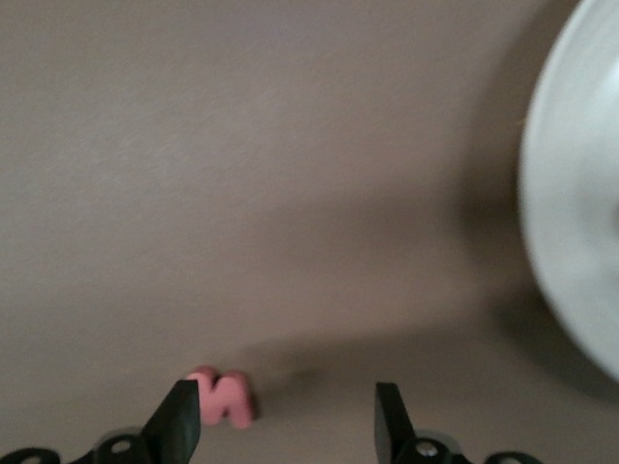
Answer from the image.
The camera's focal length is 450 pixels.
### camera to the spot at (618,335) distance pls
Roughly 0.18 m.

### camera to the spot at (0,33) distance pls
Roughly 0.19 m.

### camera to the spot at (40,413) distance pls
Roughly 0.22 m.

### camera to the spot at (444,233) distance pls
Roughly 0.19 m.

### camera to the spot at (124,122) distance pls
Roughly 0.19 m.

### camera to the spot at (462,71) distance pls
Roughly 0.18 m.

